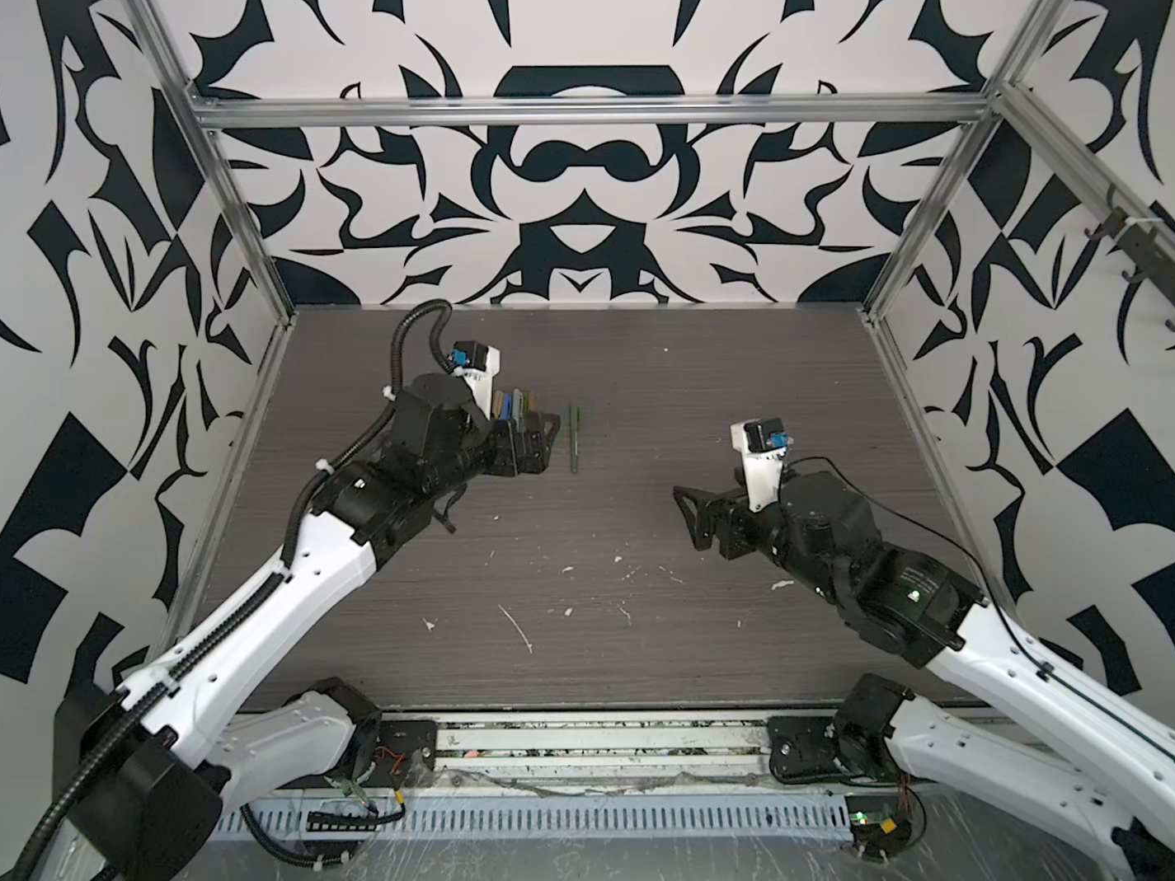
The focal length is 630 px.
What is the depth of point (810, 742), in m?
0.751
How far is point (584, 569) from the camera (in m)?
0.902
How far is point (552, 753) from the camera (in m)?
0.760
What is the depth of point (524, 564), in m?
0.909
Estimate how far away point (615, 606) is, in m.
0.871
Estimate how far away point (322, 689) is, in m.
0.659
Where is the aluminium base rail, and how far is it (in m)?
(630, 759), 0.751 m
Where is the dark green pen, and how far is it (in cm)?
(604, 422), 107.4 cm
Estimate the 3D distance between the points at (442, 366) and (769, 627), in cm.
57.9
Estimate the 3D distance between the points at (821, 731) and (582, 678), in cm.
29.6
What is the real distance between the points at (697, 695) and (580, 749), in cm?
16.3
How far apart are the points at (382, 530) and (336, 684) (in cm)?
28.0
